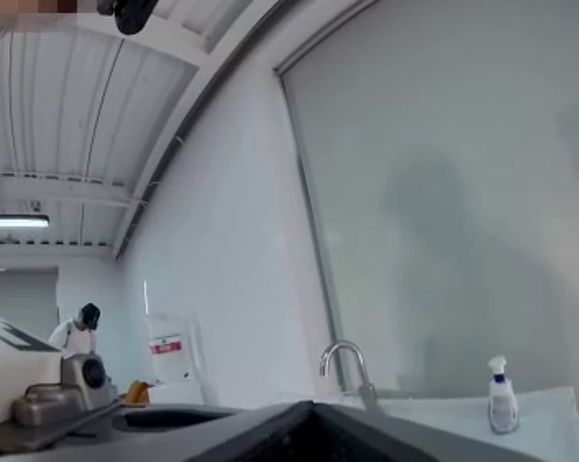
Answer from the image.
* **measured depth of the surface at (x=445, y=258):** 66 cm
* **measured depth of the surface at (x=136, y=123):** 191 cm
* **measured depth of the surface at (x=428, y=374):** 61 cm
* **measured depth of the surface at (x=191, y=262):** 160 cm
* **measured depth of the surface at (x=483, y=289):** 56 cm
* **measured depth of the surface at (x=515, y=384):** 42 cm
